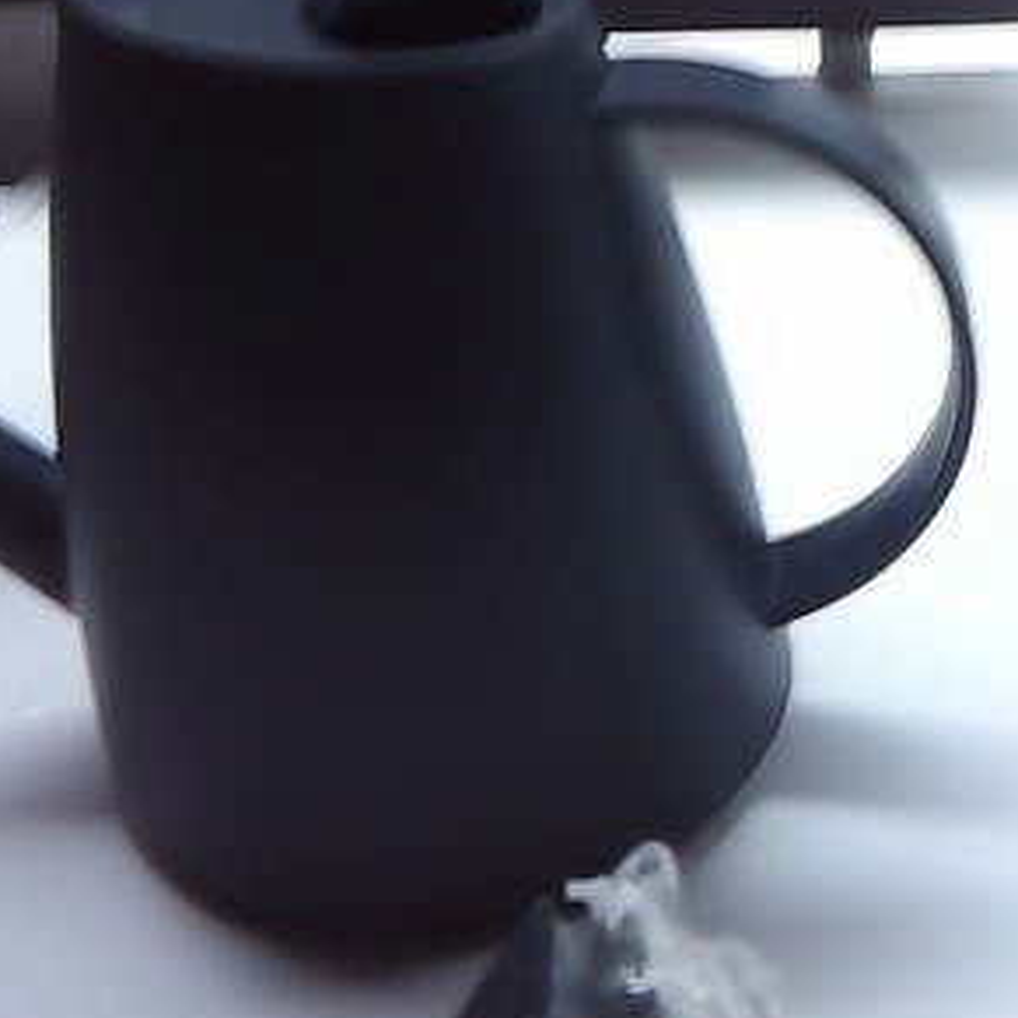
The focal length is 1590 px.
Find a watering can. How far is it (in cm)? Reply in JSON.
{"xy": [379, 460], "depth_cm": 26.1}
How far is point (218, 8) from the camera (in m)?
0.259
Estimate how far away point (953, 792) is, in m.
0.328
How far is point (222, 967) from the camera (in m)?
0.301
